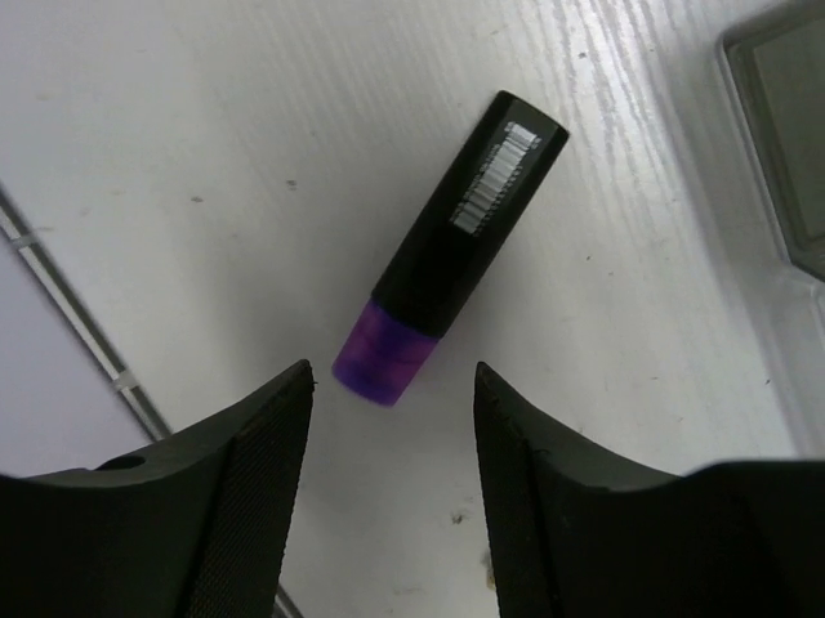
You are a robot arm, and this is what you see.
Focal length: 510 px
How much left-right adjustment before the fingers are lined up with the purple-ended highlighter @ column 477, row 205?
Approximately 2.5 cm right.
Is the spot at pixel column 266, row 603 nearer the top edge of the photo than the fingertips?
No.
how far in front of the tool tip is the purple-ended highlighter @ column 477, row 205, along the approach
3.5 cm forward.
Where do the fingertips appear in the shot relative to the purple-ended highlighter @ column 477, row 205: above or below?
In the shot, the fingertips are below the purple-ended highlighter @ column 477, row 205.
